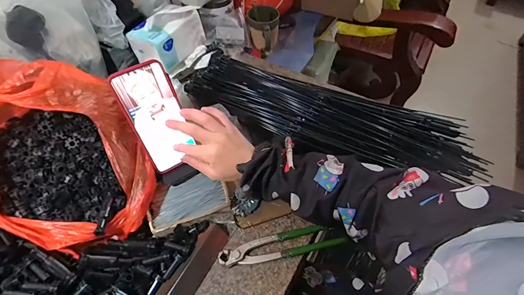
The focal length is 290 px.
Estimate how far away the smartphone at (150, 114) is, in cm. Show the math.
Opposite edges: (128, 67), (178, 166)
Physical size across the view ≈ 16.7 cm
Size in pixels = √((178 − 128)² + (166 − 67)²) = 111 px
Depth = focal length × physical size ÷ size in pixels = 290 × 16.7 ÷ 111 = 43.6 cm
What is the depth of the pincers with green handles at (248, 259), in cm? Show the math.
Opposite edges: (226, 267), (346, 237)
Physical size across the view ≈ 19.2 cm
Size in pixels = √((346 − 226)² + (267 − 237)²) = 124 px
Depth = focal length × physical size ÷ size in pixels = 290 × 19.2 ÷ 124 = 44.9 cm
